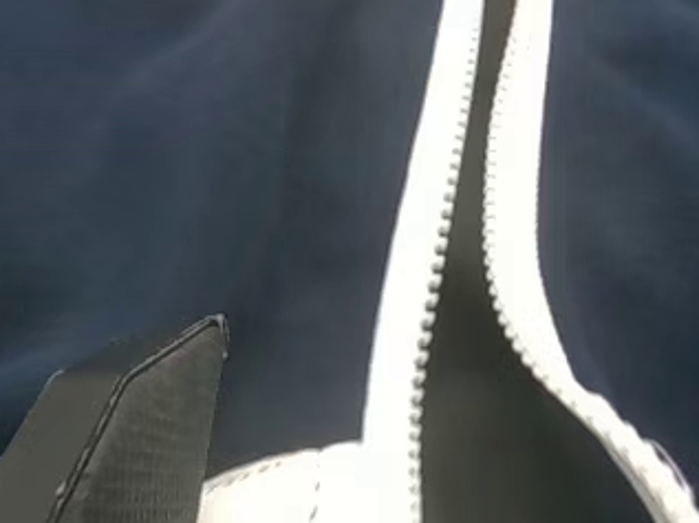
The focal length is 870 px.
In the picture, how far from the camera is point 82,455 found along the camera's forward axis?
0.07 m

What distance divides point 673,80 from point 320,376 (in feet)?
0.34

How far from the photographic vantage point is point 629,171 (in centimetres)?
15.8

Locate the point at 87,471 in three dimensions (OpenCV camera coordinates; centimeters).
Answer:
(-2.0, 1.7, 7.0)

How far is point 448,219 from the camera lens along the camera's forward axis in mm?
142

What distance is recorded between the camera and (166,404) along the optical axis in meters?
0.08

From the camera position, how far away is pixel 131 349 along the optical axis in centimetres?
8.5

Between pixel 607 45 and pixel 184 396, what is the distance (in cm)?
13.2

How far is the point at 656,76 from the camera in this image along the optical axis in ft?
0.58

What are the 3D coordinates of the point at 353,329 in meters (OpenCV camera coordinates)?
(0.001, 0.010, 0.129)

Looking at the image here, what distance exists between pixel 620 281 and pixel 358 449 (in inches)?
2.25

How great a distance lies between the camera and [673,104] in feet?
0.56

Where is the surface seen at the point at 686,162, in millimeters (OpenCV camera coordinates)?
(64, -19, 161)

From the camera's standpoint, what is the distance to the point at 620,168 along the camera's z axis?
0.16 metres

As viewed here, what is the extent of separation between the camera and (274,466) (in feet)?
0.34
